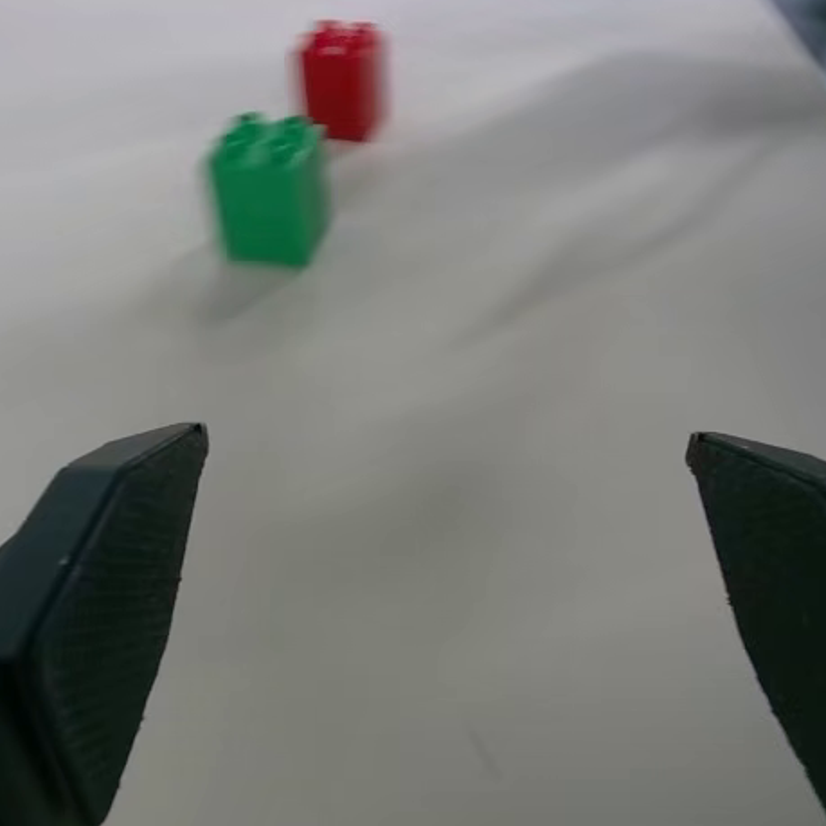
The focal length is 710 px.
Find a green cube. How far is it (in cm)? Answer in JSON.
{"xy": [265, 170], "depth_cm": 23.3}
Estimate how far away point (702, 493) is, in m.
0.100
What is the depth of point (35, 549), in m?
0.064
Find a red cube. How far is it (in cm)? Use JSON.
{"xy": [341, 54], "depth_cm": 28.9}
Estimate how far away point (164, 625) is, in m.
0.084
